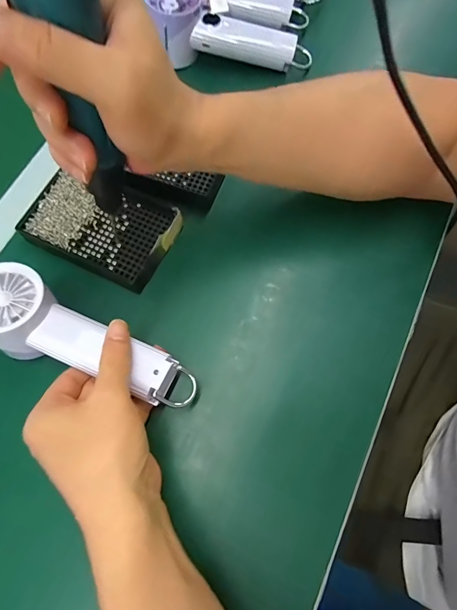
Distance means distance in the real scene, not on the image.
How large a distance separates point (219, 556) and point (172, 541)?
0.272 feet

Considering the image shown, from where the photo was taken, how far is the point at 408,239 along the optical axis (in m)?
0.38

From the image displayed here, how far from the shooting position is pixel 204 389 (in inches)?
12.09

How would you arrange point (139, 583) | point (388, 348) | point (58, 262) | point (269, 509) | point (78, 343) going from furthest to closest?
point (388, 348) → point (58, 262) → point (269, 509) → point (78, 343) → point (139, 583)

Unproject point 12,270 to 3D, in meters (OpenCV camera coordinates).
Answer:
(-0.177, -0.028, 0.278)

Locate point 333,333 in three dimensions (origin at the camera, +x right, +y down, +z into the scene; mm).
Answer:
(135, 38, 444)

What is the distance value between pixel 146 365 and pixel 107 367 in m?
0.04

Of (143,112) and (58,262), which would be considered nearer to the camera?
(143,112)

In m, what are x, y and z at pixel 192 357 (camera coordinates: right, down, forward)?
(-0.040, 0.059, 0.380)

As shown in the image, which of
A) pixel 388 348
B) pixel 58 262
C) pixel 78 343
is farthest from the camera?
pixel 388 348

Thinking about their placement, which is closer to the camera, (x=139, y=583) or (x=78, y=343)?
(x=139, y=583)

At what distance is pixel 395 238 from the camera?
0.38 meters

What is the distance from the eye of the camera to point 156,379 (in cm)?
26.0

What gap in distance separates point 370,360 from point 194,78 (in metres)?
0.42

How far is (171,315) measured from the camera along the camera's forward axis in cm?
37.8

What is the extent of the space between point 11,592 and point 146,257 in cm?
49.6

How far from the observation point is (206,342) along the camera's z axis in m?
0.39

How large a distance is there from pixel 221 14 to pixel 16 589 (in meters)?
0.78

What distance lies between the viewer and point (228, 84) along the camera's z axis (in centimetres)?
45.7

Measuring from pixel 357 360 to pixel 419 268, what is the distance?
0.13 m

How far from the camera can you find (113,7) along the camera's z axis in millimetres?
177

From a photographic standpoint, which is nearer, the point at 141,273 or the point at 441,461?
the point at 141,273

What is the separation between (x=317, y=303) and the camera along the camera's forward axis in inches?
17.43
